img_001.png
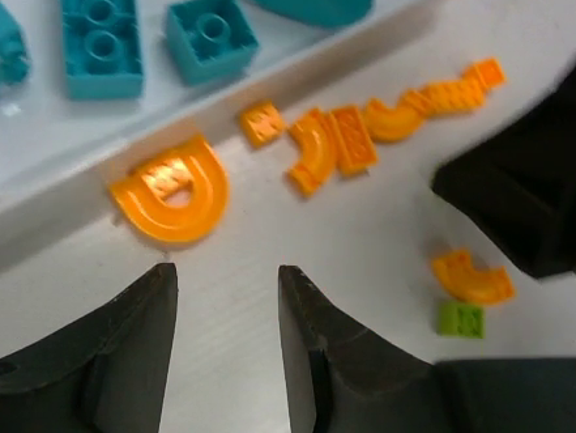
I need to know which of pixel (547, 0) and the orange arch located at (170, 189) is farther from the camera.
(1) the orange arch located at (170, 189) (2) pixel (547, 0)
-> 2
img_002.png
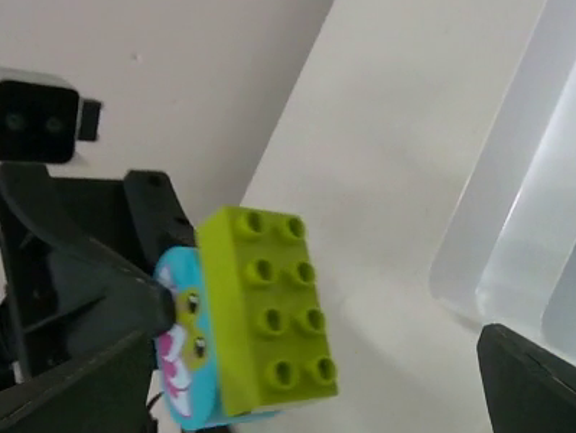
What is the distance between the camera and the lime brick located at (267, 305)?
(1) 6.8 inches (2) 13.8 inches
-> 1
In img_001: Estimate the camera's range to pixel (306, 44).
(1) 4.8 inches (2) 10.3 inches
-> 2
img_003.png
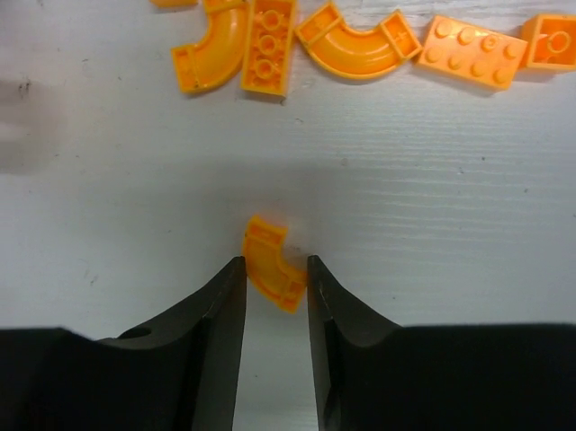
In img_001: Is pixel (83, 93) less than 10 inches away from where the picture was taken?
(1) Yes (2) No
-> 1
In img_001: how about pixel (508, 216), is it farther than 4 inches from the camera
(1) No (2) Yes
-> 2
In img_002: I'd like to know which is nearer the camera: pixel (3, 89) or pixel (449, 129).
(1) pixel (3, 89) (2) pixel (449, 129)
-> 1
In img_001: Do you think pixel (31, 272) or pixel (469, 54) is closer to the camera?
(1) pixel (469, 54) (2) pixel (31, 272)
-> 2
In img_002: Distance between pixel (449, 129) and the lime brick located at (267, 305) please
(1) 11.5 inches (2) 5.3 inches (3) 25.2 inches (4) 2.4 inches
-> 1
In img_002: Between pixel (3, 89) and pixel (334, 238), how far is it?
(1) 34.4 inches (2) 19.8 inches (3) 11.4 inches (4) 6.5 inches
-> 3
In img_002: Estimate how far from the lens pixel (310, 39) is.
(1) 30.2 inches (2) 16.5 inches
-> 1
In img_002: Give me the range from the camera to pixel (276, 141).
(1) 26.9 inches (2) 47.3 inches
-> 1
